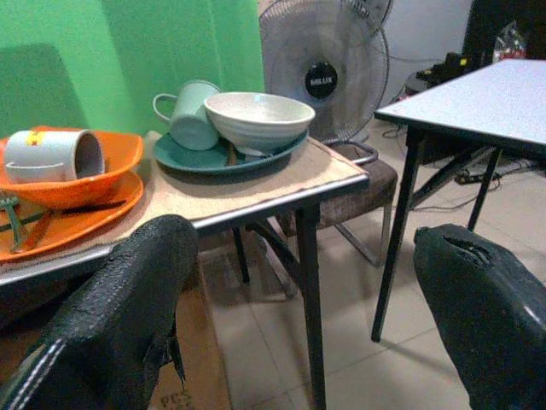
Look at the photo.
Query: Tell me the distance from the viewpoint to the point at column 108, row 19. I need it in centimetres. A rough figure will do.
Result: 50 cm.
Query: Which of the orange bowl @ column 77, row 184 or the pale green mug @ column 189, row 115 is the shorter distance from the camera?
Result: The orange bowl.
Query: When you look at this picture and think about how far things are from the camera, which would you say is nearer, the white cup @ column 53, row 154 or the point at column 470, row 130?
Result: The white cup @ column 53, row 154.
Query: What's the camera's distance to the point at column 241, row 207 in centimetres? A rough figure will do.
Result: 37 cm.
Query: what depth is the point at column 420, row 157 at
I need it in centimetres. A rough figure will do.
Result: 67 cm.
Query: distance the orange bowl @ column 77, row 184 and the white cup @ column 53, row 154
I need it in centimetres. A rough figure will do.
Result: 6 cm.
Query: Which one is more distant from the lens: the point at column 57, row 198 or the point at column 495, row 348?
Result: The point at column 57, row 198.
